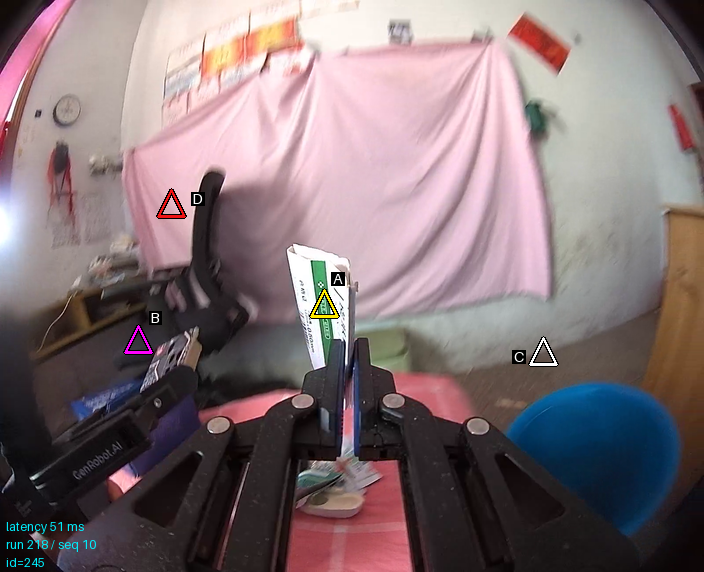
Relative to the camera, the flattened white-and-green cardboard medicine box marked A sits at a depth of 13.4 cm.
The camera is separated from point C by 102.5 cm.
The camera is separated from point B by 71.3 cm.
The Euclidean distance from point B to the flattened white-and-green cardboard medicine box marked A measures 93.4 cm.
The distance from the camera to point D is 103.6 cm.
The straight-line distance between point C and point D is 190.6 cm.
